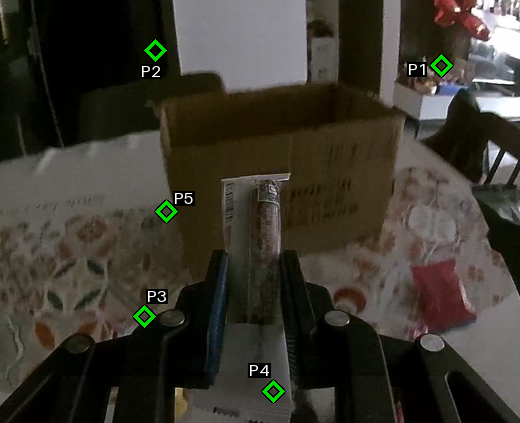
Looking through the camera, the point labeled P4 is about 9 centimeters away.
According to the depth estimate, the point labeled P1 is 210 centimeters from the camera.
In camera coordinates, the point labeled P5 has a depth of 42 centimeters.
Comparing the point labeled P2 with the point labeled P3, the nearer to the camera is the point labeled P3.
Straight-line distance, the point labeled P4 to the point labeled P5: 36 centimeters.
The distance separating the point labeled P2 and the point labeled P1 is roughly 222 centimeters.
